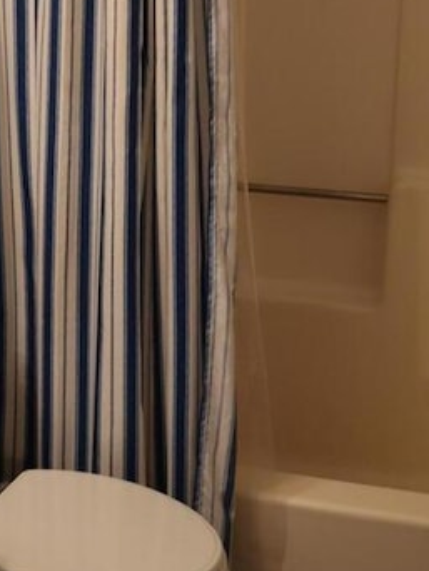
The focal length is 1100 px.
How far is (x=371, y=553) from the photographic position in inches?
87.1

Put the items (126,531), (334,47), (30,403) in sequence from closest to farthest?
1. (126,531)
2. (30,403)
3. (334,47)

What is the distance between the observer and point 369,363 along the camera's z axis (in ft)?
9.56

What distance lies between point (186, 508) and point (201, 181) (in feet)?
1.87

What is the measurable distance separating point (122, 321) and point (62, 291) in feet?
0.42

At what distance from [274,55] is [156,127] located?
91 centimetres

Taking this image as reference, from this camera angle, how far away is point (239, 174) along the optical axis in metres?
2.03

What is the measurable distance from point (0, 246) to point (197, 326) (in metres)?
0.41

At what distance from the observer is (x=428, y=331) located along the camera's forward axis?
9.38ft

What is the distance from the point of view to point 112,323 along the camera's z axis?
6.76ft

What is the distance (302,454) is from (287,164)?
0.76 metres

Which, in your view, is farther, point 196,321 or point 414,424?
point 414,424

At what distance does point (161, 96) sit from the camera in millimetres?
1928

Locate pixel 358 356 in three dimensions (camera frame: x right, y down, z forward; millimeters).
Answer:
(368, 177, 2914)

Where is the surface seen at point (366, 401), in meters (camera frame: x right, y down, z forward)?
(0.39, 0.29, 2.93)

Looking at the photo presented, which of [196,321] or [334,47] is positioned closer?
[196,321]

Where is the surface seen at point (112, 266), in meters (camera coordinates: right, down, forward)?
(-0.19, -0.04, 2.03)

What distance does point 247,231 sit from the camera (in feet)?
6.97

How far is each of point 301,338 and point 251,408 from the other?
692 mm

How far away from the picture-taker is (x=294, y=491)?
7.35 ft

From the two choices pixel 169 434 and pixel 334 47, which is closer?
pixel 169 434

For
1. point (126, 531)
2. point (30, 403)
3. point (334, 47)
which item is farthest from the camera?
point (334, 47)

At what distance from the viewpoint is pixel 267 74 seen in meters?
2.79
